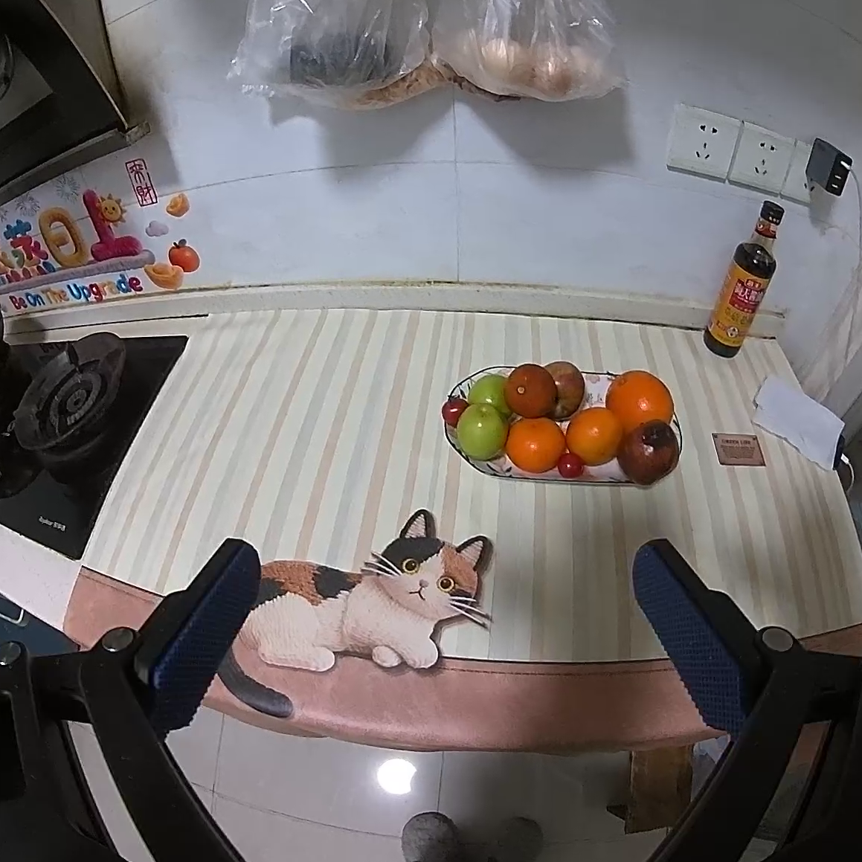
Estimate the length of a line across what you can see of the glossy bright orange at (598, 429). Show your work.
Physical size: about 5.8 cm
Endpoints: (578, 455), (613, 412)
Size in pixels = sqrt((613 - 578)^2 + (455 - 412)^2) = 55 px
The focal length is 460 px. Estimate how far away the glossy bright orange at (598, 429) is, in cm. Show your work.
Depth = focal length * physical size / size in pixels = 460 * 5.8 / 55 = 48.5 cm
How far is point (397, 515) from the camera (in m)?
0.467
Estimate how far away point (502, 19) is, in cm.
28.5
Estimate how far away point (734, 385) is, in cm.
56.6
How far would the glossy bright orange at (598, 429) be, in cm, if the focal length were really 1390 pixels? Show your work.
Depth = focal length * physical size / size in pixels = 1390 * 5.8 / 55 = 146.6 cm
